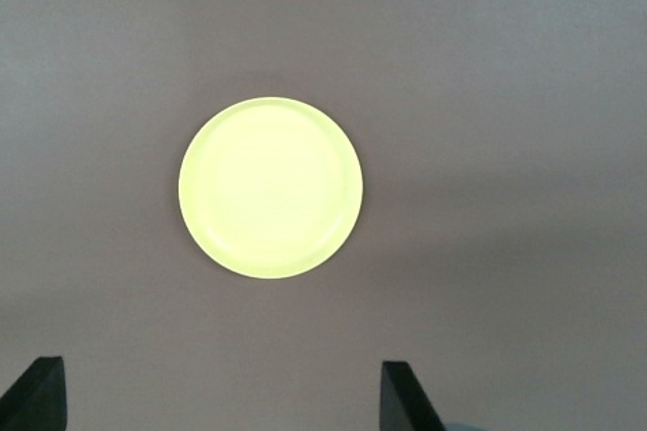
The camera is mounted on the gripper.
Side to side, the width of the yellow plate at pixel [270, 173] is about 0.18 metres.
